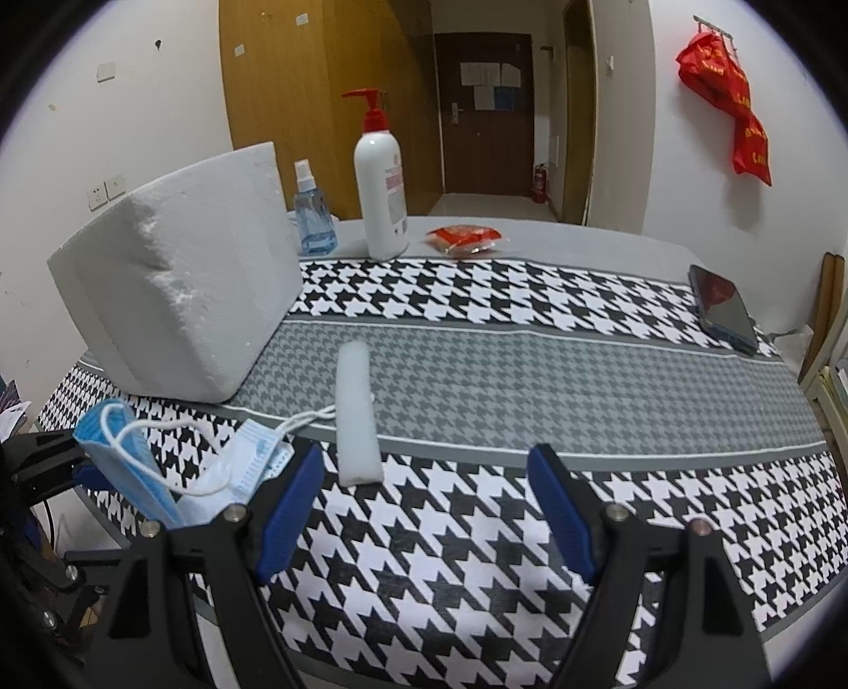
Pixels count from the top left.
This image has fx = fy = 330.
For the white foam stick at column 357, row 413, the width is 2 centimeters.
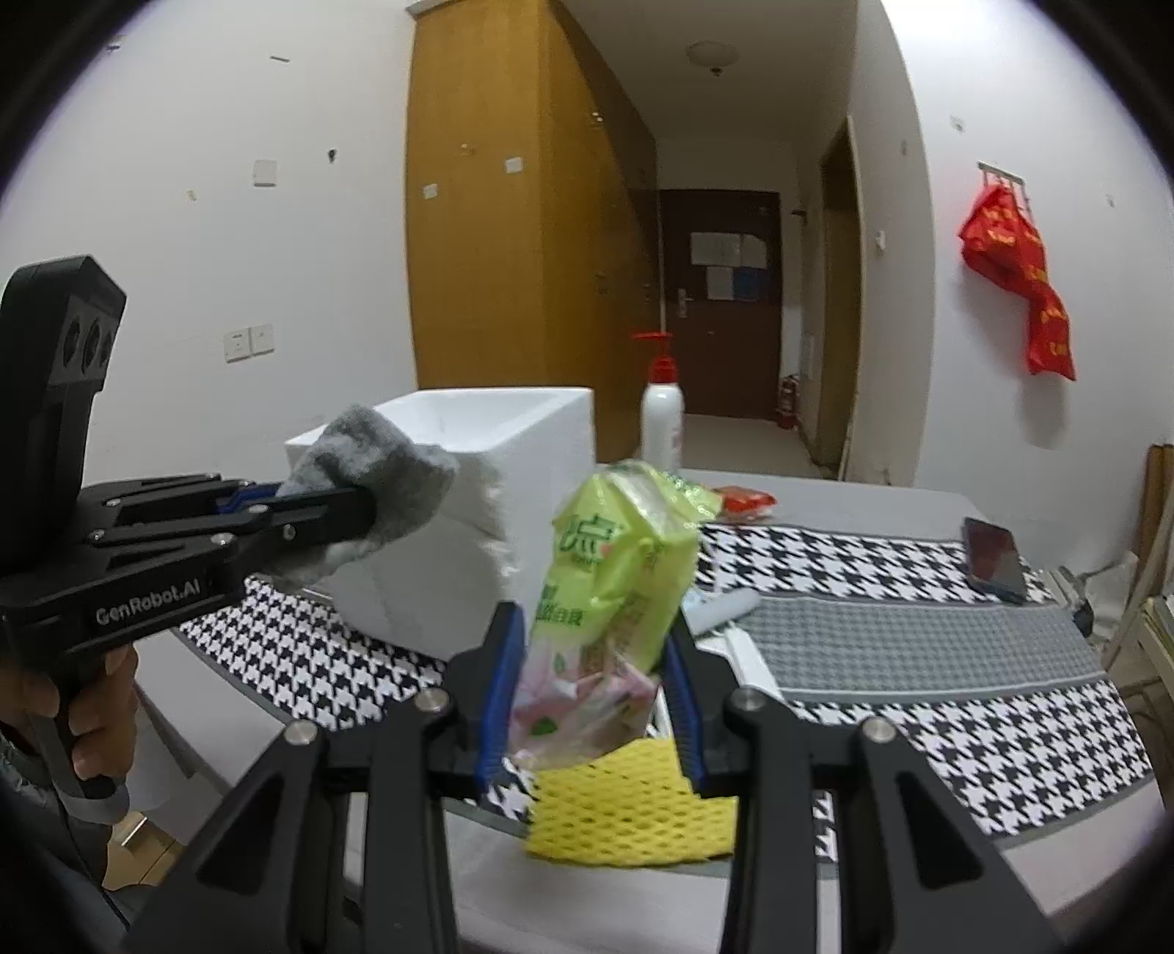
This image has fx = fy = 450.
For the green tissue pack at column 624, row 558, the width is 3 centimeters.
